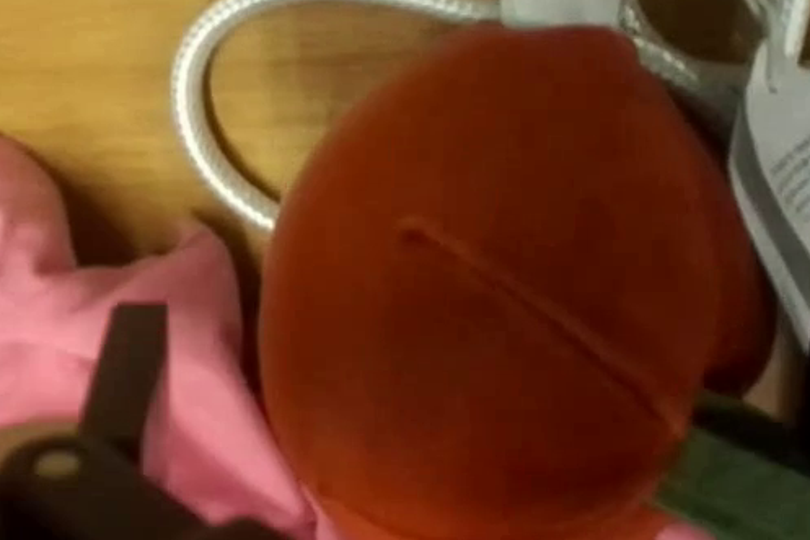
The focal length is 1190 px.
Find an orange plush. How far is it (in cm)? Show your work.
Location: (517, 291)
Edges: (300, 474), (719, 163)
Span in pixels = √((719 - 300)² + (474 - 163)²) = 522 px
True span ≈ 7.2 cm
Distance from the camera = focal length · true span / span in pixels = 1190 · 7.2 / 522 = 16.4 cm
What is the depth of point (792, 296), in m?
0.17
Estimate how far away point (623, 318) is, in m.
0.15
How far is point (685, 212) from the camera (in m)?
0.16
